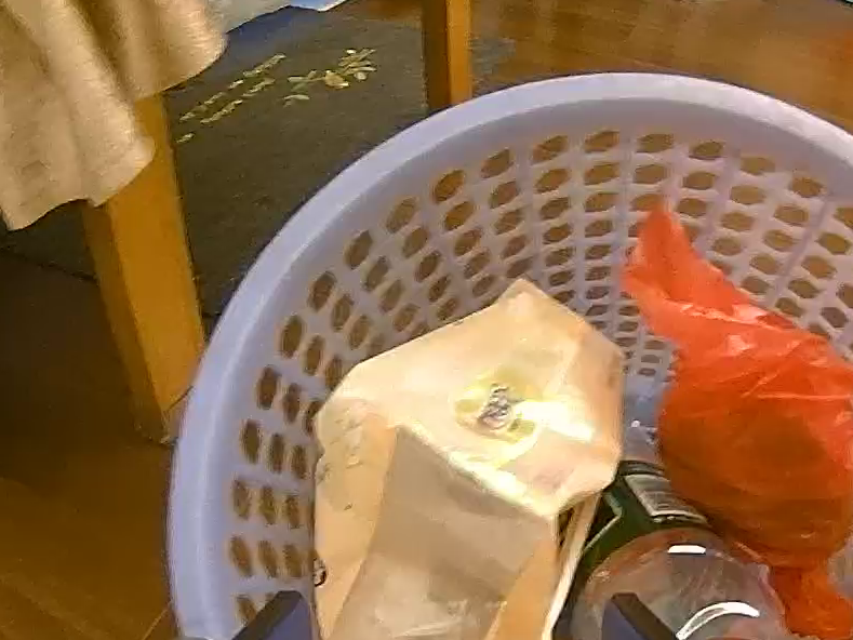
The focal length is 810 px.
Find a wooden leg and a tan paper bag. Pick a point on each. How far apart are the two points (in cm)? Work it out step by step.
Wooden leg: pixel (135, 237), depth ≈ 36.7 cm
Tan paper bag: pixel (460, 442), depth ≈ 21.6 cm
Difference across the image ≈ 18.5 cm
Depth difference = 36.7 - 21.6 = 15.1 cm
Straight-line distance = √(difference across the image² + depth difference²) = √(18.5² + 15.1²) = 23.9 cm
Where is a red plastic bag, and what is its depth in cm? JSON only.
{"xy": [760, 423], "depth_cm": 22.1}
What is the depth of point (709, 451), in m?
0.23
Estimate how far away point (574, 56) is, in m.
0.90
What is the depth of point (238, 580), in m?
0.21
